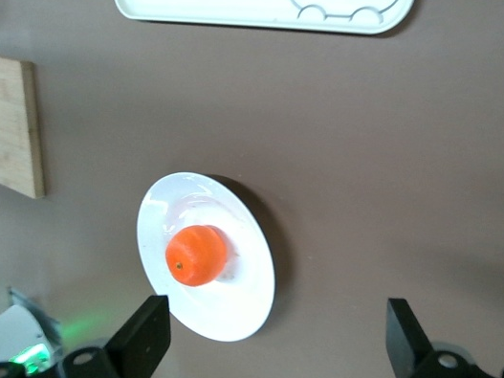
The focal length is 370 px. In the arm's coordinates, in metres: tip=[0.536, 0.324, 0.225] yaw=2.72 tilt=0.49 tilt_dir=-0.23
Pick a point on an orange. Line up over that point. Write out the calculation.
Orange: pixel (195, 254)
Spot straight below the gripper: (399, 189)
Gap right in the picture ≈ -0.219 m
Gap up in the picture ≈ -0.087 m
Picture right, in the arm's axes = (cos(yaw), sin(yaw)) = (cos(2.72), sin(2.72)) = (-0.912, 0.409)
Picture up, in the arm's axes = (-sin(yaw), cos(yaw)) = (-0.409, -0.912)
Move = gap right * picture right + gap up * picture up = -0.219 * (-0.912, 0.409) + (-0.087) * (-0.409, -0.912) = (0.235, -0.010) m
New position = tip + move = (0.536, 0.324) + (0.235, -0.010) = (0.771, 0.314) m
Length of the move = sqrt(0.235^2 + (-0.010)^2) = 0.235 m
Lined up to begin with (within 0.02 m)? 0.235 >= 0.02, so no
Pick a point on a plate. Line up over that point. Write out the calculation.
Plate: pixel (225, 309)
Spot straight below the gripper: (399, 189)
Gap right in the picture ≈ -0.214 m
Gap up in the picture ≈ -0.180 m
Picture right, in the arm's axes = (cos(yaw), sin(yaw)) = (cos(2.72), sin(2.72)) = (-0.912, 0.409)
Picture up, in the arm's axes = (-sin(yaw), cos(yaw)) = (-0.409, -0.912)
Move = gap right * picture right + gap up * picture up = -0.214 * (-0.912, 0.409) + (-0.180) * (-0.409, -0.912) = (0.269, 0.077) m
New position = tip + move = (0.536, 0.324) + (0.269, 0.077) = (0.805, 0.401) m
Length of the move = sqrt(0.269^2 + 0.077^2) = 0.280 m
Lined up to begin with (within 0.02 m)? 0.280 >= 0.02, so no
